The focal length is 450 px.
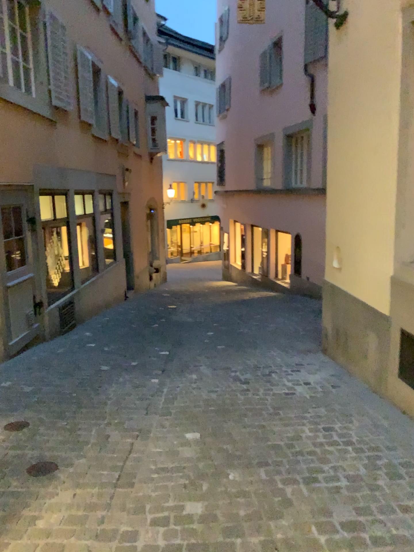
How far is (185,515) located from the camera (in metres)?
2.23

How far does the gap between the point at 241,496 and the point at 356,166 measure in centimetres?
304

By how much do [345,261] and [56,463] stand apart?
320 centimetres

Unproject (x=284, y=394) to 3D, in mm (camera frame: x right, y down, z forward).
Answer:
(675, 1072, 3910)

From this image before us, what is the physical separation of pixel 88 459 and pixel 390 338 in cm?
238

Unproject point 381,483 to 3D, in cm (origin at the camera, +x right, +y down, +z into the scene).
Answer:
(95, 115, 246)

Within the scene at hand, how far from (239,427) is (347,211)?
7.80 feet

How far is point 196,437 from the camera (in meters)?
3.14

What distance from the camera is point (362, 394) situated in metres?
3.85

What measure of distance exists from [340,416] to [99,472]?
178 cm

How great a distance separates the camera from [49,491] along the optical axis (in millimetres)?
2486

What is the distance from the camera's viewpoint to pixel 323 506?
7.43ft

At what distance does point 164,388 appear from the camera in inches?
166

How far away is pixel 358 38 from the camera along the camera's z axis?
13.1 ft

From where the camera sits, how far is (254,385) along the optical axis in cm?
417

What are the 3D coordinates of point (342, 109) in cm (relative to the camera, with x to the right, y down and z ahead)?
(134, -157, 445)

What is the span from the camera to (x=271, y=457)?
110 inches
